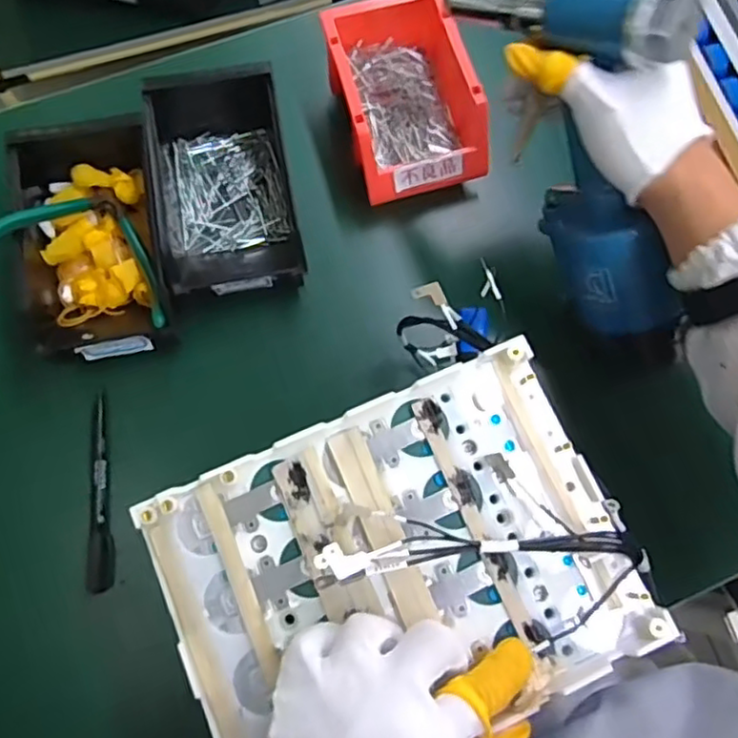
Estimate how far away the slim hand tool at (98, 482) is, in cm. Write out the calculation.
Opposite edges: (101, 393), (100, 594)
Actual size across the view ~ 15.1 cm
Size in the image = sqrt((101 - 100)**2 + (594 - 393)**2) = 201 px
Focal length ~ 650 px
Distance from the camera = focal length * actual size / size in the image = 650 * 15.1 / 201 = 48.8 cm
